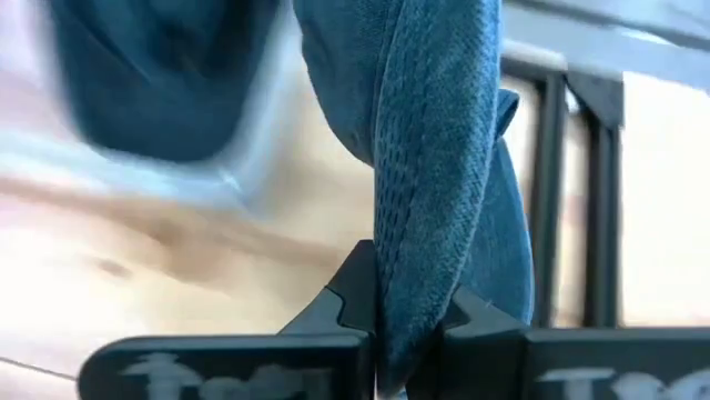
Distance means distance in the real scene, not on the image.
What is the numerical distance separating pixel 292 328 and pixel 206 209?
0.932ft

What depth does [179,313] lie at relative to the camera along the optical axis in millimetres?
291

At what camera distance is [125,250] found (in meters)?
0.30

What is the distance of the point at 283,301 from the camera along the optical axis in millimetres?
300

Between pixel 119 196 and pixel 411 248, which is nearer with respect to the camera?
pixel 411 248

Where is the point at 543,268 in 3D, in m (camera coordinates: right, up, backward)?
(0.164, -0.059, -0.309)

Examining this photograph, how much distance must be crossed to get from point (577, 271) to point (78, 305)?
421 mm

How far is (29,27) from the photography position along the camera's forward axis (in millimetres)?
357

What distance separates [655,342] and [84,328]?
0.36m

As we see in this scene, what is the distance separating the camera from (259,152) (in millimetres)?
337

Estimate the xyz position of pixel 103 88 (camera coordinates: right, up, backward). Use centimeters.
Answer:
(-18.0, 8.0, -25.8)

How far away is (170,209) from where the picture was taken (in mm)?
315

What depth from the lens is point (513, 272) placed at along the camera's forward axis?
0.15 meters

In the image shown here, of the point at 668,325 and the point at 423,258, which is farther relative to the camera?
the point at 668,325

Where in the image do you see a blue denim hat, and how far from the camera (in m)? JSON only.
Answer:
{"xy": [433, 133], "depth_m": 0.070}

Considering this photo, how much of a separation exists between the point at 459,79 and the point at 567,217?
321mm

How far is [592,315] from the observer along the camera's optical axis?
299 mm
